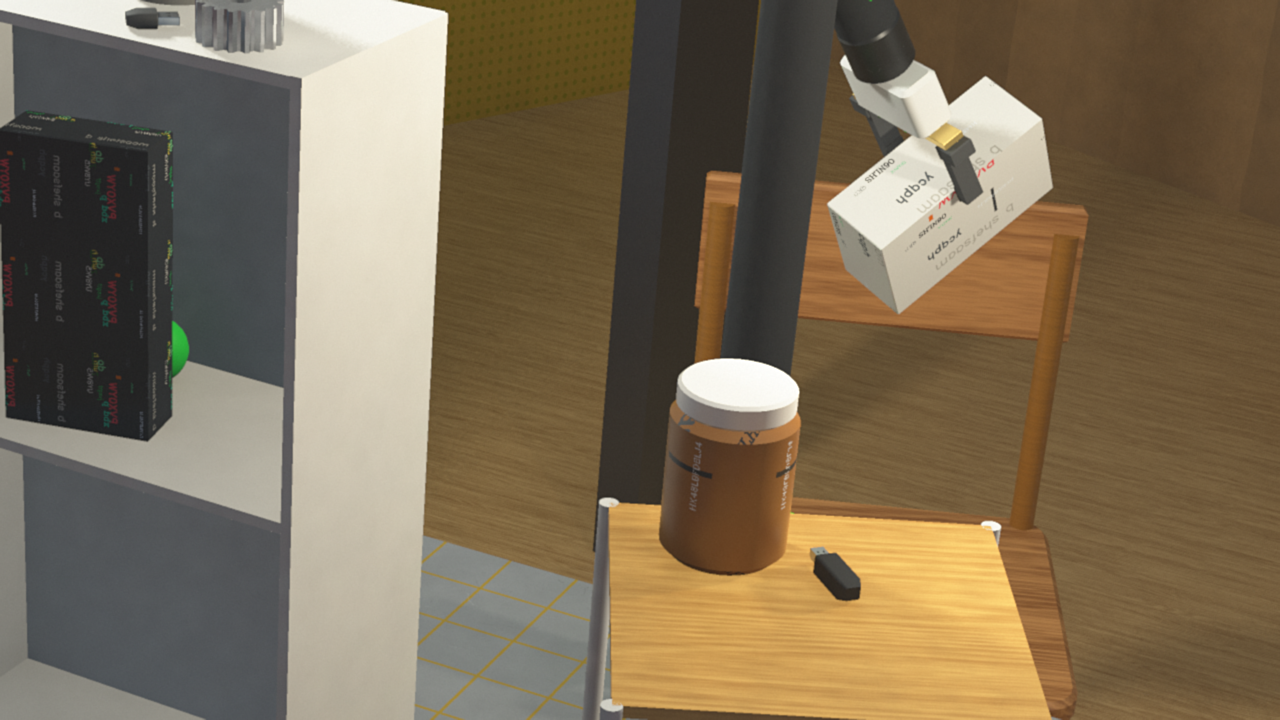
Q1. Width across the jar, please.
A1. Around 7 cm across.

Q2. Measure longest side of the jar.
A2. 12 cm end to end.

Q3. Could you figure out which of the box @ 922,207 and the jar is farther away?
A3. The box, it's more distant.

